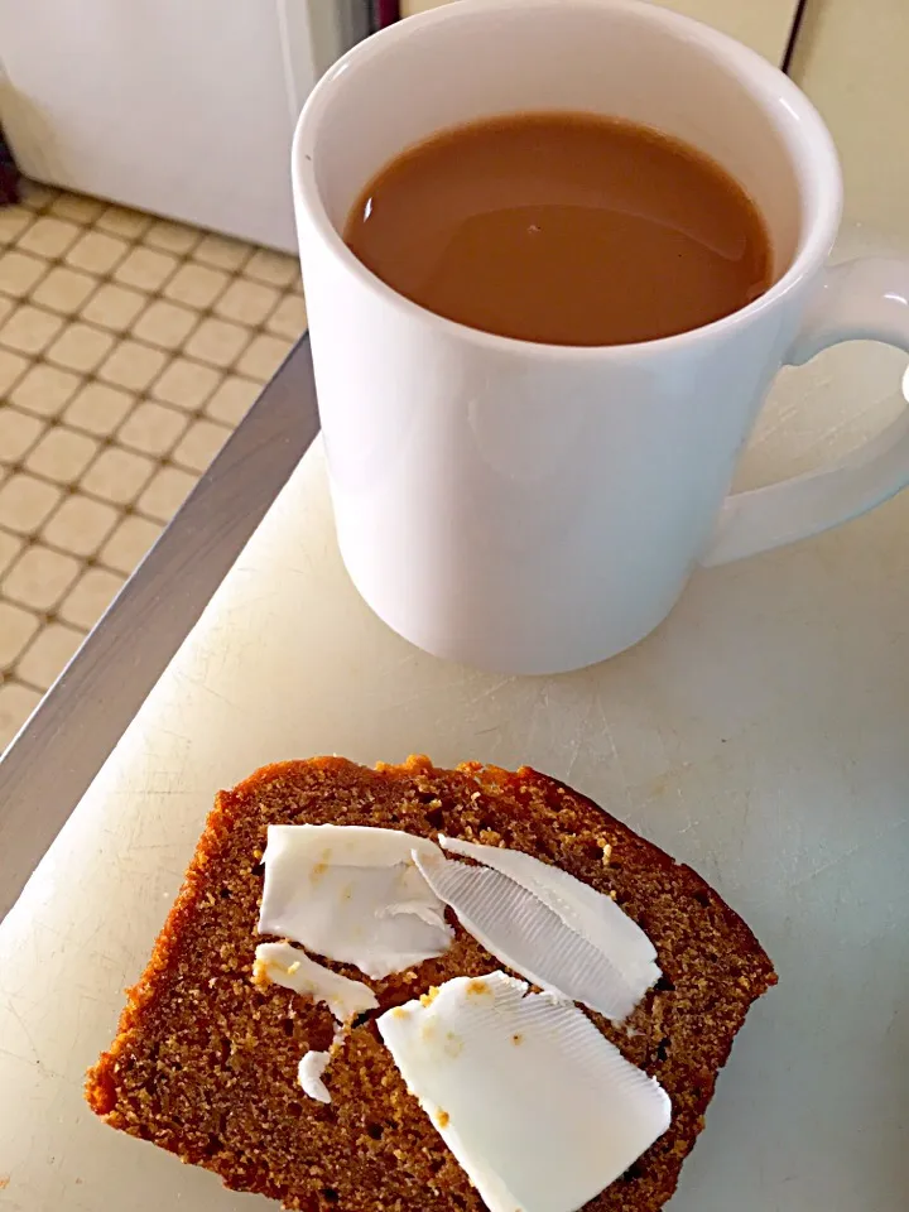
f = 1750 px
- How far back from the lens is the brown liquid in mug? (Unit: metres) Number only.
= 0.289
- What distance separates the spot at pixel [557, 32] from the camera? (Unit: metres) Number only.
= 0.292
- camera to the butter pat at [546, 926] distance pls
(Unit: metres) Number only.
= 0.295
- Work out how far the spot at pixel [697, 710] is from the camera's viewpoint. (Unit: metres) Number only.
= 0.338
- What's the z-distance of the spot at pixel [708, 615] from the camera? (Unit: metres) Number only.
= 0.348
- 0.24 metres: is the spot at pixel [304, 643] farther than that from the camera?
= yes
